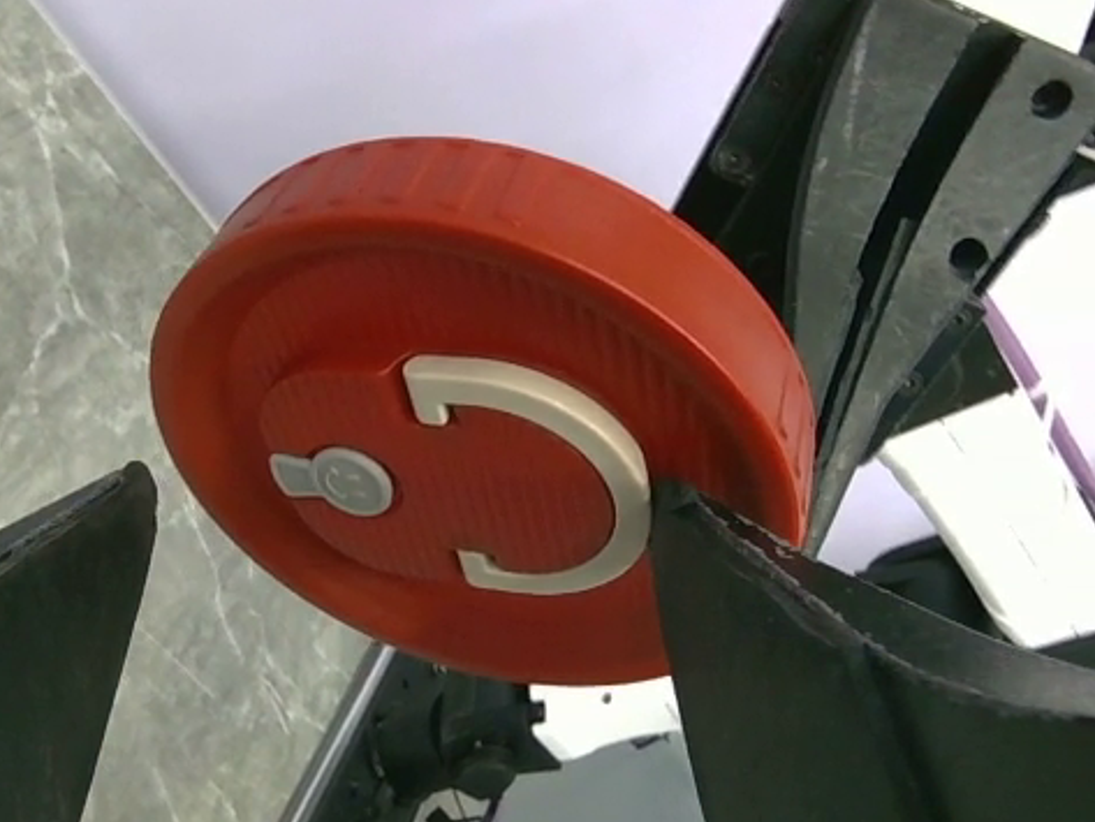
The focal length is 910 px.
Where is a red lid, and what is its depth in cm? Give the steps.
Position in the image: (434, 357)
Opposite edges: (237, 213), (648, 530)
Size in pixels = √((648 - 237)² + (530 - 213)²) = 519 px
Real size ≈ 8.0 cm
Distance from the camera = focal length · real size / size in pixels = 910 · 8.0 / 519 = 14.0 cm
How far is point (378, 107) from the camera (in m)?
0.734
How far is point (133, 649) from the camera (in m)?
0.534
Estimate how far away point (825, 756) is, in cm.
8.1
